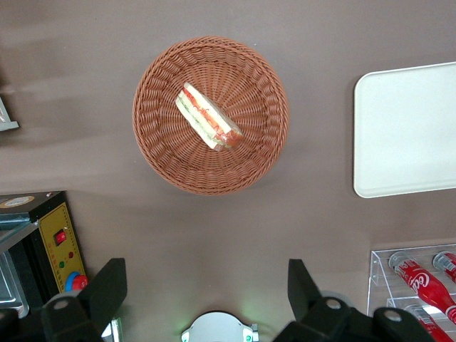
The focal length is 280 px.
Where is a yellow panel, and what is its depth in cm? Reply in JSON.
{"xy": [58, 241], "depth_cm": 58.0}
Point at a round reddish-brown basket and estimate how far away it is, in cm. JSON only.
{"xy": [153, 143], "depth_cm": 54.9}
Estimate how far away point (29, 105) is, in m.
0.561
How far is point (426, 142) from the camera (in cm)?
58.3
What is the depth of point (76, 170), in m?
0.602
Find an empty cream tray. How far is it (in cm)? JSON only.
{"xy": [405, 128], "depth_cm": 57.4}
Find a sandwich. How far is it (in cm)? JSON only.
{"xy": [207, 117], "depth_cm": 46.4}
